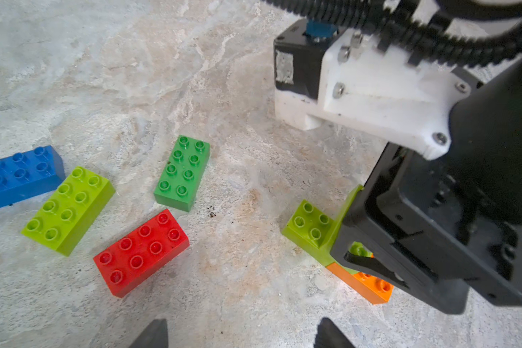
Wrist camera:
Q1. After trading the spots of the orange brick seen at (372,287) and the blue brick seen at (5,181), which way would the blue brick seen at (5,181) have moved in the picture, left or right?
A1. Right.

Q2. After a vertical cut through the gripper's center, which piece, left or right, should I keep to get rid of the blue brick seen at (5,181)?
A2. Right.

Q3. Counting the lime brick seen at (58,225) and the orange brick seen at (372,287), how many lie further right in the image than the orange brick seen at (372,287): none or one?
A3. None.

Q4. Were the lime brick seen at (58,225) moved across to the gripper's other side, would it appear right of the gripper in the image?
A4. Yes.

